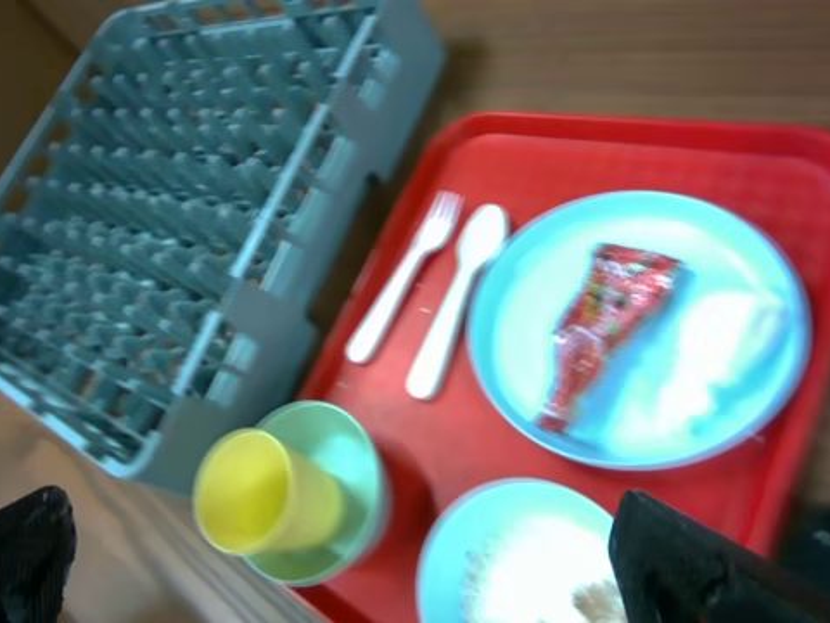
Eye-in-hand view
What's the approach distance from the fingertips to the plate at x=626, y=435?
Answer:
200 millimetres.
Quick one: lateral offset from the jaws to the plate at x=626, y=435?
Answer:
Right: 168 millimetres.
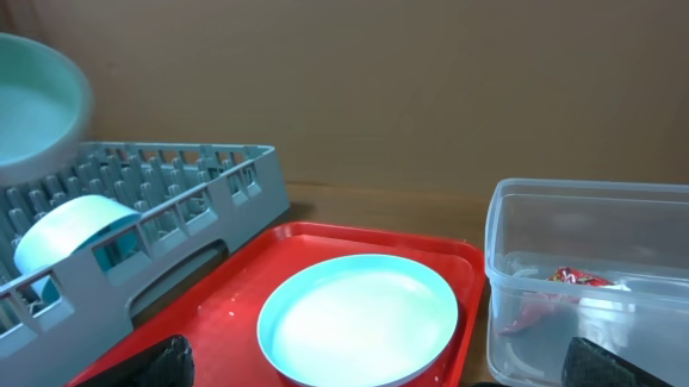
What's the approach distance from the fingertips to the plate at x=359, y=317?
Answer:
228 millimetres.
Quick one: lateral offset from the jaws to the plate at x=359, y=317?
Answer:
Left: 20 millimetres.
